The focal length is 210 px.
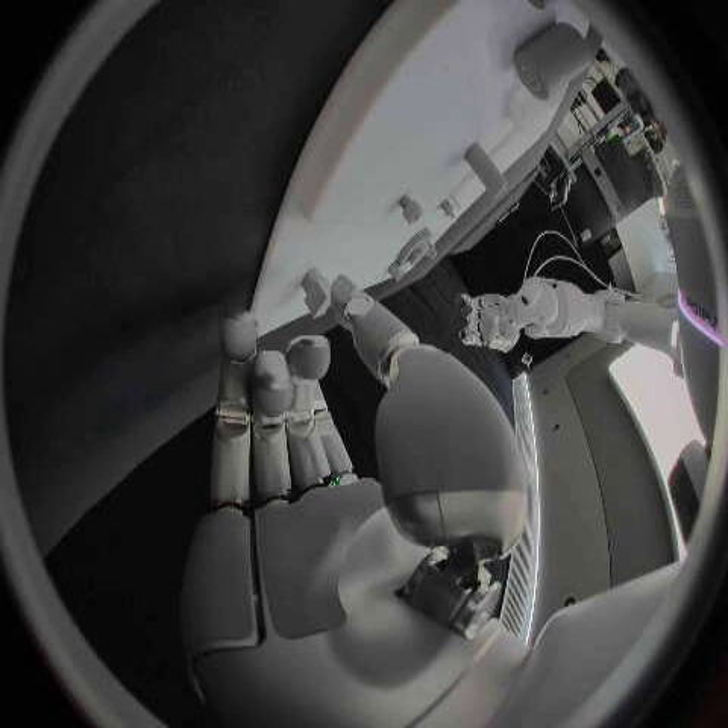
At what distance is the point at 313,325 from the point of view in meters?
0.292

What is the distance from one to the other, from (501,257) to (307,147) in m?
2.787

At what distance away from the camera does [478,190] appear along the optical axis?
0.242 meters

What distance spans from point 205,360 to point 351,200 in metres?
0.138

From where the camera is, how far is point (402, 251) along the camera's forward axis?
273 millimetres

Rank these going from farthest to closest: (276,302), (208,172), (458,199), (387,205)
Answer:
(458,199) → (276,302) → (387,205) → (208,172)

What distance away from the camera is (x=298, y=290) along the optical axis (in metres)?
0.157

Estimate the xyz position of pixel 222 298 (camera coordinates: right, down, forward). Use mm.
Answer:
(-81, -31, 103)

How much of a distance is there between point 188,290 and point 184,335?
3.1 cm

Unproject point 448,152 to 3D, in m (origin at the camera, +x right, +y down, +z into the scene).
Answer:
(0.060, -0.113, 0.101)

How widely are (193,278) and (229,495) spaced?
8.1 centimetres

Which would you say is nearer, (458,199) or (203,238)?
(203,238)

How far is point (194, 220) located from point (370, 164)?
0.077 m

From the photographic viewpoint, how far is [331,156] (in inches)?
2.59

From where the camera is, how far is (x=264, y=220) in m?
0.087

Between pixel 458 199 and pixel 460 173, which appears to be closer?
pixel 460 173

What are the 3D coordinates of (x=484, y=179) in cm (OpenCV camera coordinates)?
(9.6, -11.2, 11.5)

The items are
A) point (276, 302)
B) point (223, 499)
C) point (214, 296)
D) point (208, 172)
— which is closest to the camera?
point (208, 172)

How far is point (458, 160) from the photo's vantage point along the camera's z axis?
0.118 metres

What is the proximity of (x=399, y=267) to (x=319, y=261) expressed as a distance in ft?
0.601

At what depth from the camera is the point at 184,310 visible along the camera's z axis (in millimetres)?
83

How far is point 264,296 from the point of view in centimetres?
12.8

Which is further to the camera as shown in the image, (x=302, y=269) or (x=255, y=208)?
(x=302, y=269)
